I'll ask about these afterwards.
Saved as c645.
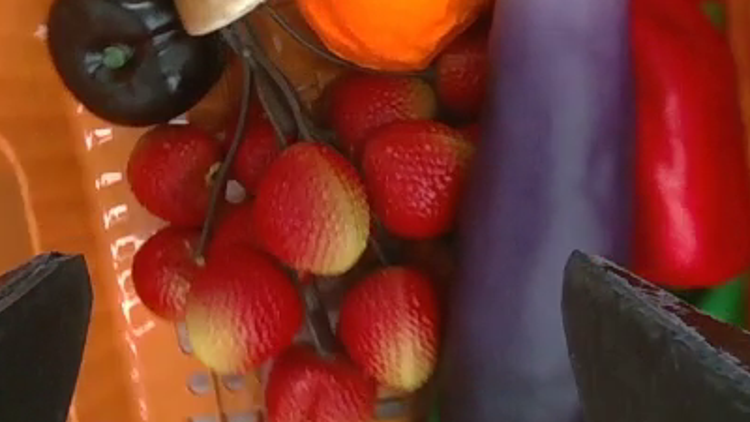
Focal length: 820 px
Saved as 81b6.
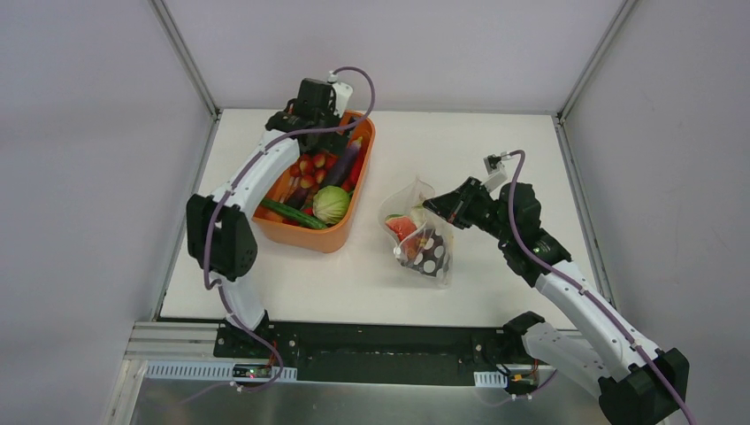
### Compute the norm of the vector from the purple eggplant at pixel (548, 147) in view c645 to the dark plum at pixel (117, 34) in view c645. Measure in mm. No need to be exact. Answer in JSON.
{"value_mm": 145}

